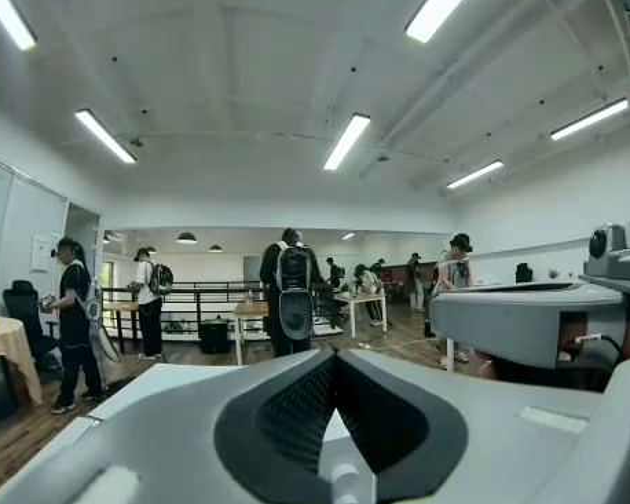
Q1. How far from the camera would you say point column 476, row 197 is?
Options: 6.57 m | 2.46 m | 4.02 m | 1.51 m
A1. 4.02 m

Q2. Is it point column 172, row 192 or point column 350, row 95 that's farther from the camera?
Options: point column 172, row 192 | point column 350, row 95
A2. point column 172, row 192

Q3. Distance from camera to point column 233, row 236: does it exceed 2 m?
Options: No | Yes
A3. Yes

